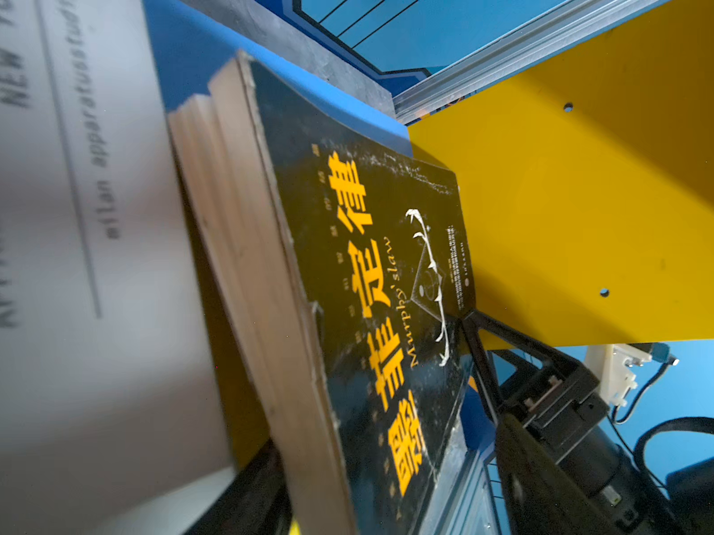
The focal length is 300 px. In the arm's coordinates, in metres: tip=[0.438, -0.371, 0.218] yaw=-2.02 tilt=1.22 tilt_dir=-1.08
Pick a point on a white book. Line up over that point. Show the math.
White book: at (98, 278)
Where the gripper would land: (393, 436)
Error right in the image ≈ -0.072 m
Error up in the image ≈ 0.033 m
Image right, in the arm's axes = (cos(yaw), sin(yaw)) = (cos(-2.02), sin(-2.02)) = (-0.434, -0.901)
Image up, in the arm's axes = (-sin(yaw), cos(yaw)) = (0.901, -0.434)
Move = error right · image right + error up · image up = -0.072 · (-0.434, -0.901) + 0.033 · (0.901, -0.434) = (0.061, 0.051) m
Goal = tip + move = (0.438, -0.371) + (0.061, 0.051) = (0.499, -0.320) m
Length of the move = √(0.061² + 0.051²) = 0.080 m
Lined up to begin with (within 0.02 m)? 0.080 ≥ 0.02, so no
